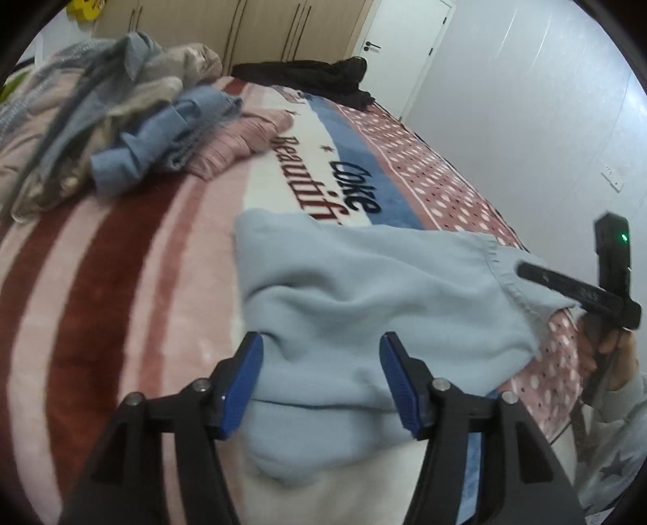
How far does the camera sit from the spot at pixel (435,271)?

20.2 cm

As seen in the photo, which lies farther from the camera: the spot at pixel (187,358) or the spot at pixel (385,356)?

the spot at pixel (187,358)

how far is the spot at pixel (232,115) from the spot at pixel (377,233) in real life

26.3 cm

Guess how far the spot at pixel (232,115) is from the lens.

28.1 cm

